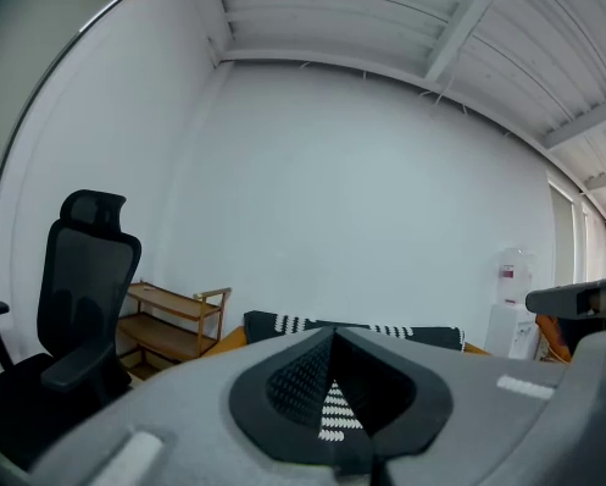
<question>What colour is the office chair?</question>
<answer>Black</answer>
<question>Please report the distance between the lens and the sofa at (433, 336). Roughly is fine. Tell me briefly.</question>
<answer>97cm from the camera.</answer>
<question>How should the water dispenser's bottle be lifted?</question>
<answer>Grip it firmly with both arms and keep it upright so it doesn't spill.</answer>
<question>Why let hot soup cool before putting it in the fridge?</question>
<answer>Hot soup can warm up the fridge and the food around it.</answer>
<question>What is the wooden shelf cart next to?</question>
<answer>The office chair</answer>
